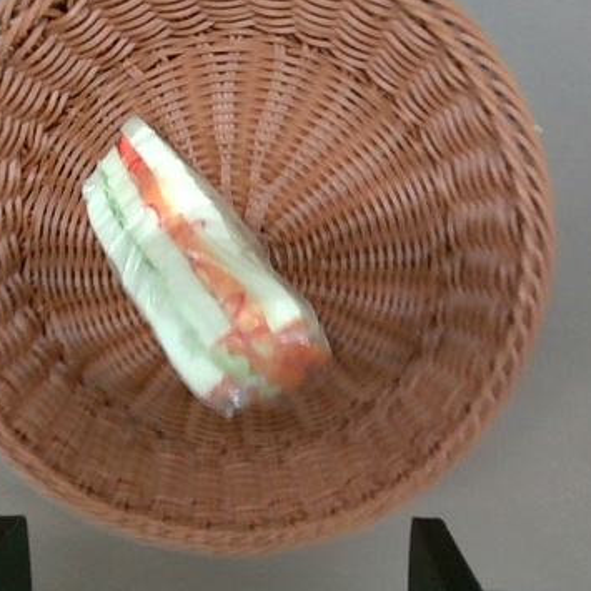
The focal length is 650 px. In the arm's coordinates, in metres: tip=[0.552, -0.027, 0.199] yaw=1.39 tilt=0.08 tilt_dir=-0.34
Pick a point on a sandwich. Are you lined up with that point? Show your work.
Sandwich: at (202, 280)
Where the gripper would land: (241, 408)
Offset right in the image: about -0.015 m
Offset up in the image: about 0.046 m
Image right, in the arm's axes = (cos(yaw), sin(yaw)) = (cos(1.39), sin(1.39)) = (0.180, 0.984)
Image up, in the arm's axes = (-sin(yaw), cos(yaw)) = (-0.984, 0.180)
Move = offset right * image right + offset up * image up = -0.015 * (0.180, 0.984) + 0.046 * (-0.984, 0.180) = (-0.048, -0.006) m
Target = tip + move = (0.552, -0.027) + (-0.048, -0.006) = (0.504, -0.033) m
Distance to move = sqrt((-0.048)^2 + (-0.006)^2) = 0.048 m
Lined up (within 0.02 m)? 0.048 >= 0.02, so no
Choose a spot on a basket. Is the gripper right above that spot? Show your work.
Basket: at (468, 129)
Where the gripper would land: (241, 408)
Offset right in the image: about 0.101 m
Offset up in the image: about 0.103 m
Image right, in the arm's axes = (cos(yaw), sin(yaw)) = (cos(1.39), sin(1.39)) = (0.180, 0.984)
Image up, in the arm's axes = (-sin(yaw), cos(yaw)) = (-0.984, 0.180)
Move = offset right * image right + offset up * image up = 0.101 * (0.180, 0.984) + 0.103 * (-0.984, 0.180) = (-0.083, 0.118) m
Target = tip + move = (0.552, -0.027) + (-0.083, 0.118) = (0.469, 0.091) m
Distance to move = sqrt((-0.083)^2 + 0.118^2) = 0.144 m
Lined up (within 0.02 m)? 0.144 >= 0.02, so no
